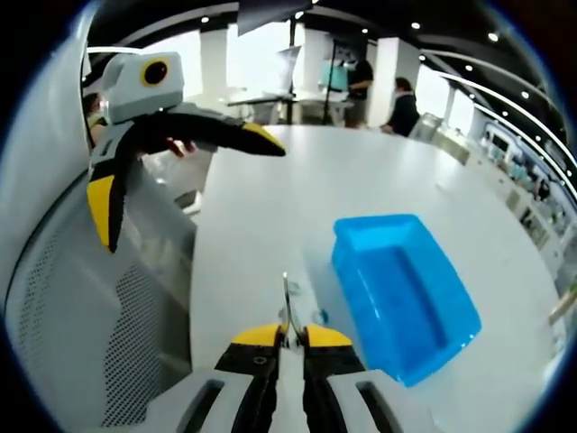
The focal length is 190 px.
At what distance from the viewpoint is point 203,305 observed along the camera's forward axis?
17.1cm

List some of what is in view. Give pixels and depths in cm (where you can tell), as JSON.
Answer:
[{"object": "blue container", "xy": [402, 294], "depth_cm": 18.6}, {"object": "washer", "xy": [317, 316], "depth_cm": 17.3}, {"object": "mesh chair", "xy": [109, 343]}]

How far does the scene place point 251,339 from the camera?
0.261 feet

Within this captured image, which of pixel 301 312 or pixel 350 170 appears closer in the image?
pixel 301 312

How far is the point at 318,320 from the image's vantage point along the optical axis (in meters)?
0.169

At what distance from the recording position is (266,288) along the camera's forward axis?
19.2 centimetres

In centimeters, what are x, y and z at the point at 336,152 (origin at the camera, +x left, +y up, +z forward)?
(-12.2, 20.9, 46.9)

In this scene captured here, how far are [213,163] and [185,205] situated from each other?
1.811ft

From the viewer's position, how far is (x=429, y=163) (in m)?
0.529

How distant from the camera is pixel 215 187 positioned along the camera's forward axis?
32.1 centimetres

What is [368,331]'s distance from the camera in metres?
0.140

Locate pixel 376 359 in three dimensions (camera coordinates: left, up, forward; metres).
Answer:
(-0.071, -0.107, 0.121)

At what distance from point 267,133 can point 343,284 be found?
0.554 feet

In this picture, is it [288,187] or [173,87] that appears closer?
[173,87]

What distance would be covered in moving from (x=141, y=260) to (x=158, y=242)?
0.034m

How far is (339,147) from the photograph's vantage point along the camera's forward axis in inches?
19.59

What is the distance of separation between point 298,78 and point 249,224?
3.779 m

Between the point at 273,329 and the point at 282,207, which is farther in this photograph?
the point at 282,207
